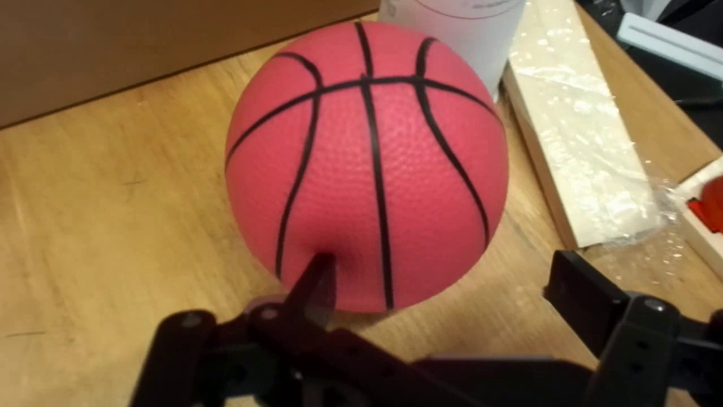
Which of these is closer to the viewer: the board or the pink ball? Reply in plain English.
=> The nearer one is the pink ball.
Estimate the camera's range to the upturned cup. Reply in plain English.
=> 19.1 centimetres, roughly.
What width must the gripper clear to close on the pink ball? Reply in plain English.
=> Approximately 10.6 centimetres.
